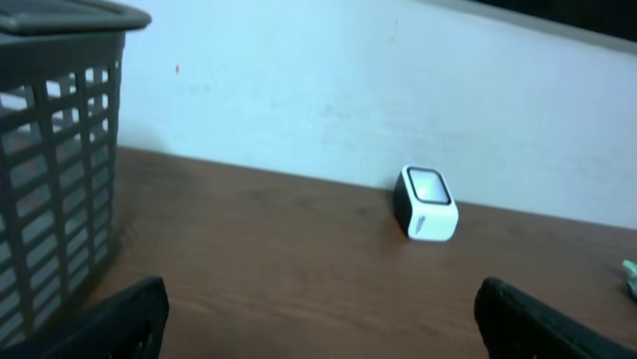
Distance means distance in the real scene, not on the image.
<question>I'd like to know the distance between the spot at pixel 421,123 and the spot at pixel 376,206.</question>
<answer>187mm</answer>
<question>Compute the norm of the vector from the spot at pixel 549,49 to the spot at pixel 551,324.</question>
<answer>683mm</answer>
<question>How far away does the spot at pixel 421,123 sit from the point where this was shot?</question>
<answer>635mm</answer>
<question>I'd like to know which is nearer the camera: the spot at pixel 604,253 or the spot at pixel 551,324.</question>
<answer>the spot at pixel 551,324</answer>
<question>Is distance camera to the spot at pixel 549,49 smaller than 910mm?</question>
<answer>yes</answer>
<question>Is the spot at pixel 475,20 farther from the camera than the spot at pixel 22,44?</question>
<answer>yes</answer>
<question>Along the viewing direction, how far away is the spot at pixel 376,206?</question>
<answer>635mm</answer>
